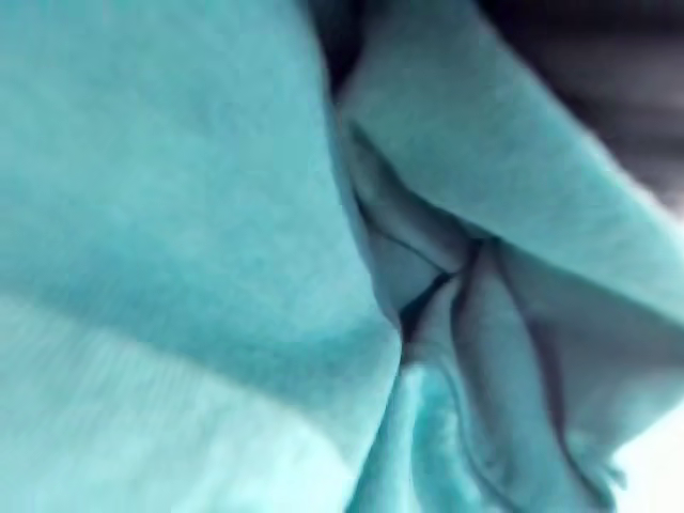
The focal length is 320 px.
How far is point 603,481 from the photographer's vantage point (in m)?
0.097

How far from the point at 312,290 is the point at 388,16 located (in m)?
0.065

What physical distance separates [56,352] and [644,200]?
12.3 cm

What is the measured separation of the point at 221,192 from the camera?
68 millimetres

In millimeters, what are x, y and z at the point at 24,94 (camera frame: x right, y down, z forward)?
(-51, -27, 49)

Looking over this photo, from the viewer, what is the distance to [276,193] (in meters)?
0.072

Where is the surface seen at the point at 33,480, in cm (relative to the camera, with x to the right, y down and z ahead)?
(-6.4, 4.4, 6.4)

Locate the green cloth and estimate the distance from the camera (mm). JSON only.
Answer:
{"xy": [215, 214], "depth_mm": 68}

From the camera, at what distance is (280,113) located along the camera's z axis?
6.7 centimetres

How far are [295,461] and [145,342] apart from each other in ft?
0.147

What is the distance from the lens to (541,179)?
77mm

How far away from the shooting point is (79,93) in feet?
0.173

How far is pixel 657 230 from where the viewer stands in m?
0.074

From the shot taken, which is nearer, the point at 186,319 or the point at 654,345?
the point at 186,319

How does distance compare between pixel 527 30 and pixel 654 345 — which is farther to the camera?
pixel 654 345

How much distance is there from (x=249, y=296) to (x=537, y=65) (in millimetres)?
81

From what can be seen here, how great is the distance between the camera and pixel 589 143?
7.1 centimetres
